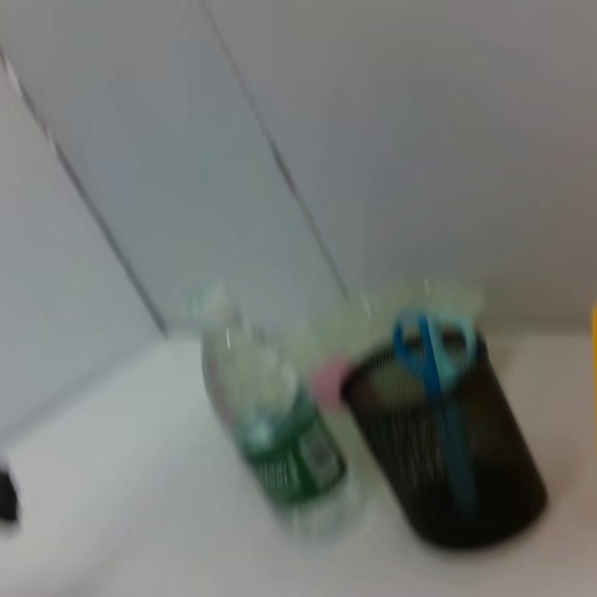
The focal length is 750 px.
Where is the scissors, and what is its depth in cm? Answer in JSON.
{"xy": [438, 367], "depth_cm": 40.2}
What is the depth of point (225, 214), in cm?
80.1
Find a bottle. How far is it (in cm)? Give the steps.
Position in the image: (264, 404)
Edge pixels: (197, 296), (339, 528)
Size in pixels = sqrt((339 - 197)^2 + (528 - 296)^2) = 272 px
True size ≈ 17.4 cm
Depth = focal length * true size / size in pixels = 750 * 17.4 / 272 = 48.0 cm
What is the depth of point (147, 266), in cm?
99.9
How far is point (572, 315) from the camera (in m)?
0.563
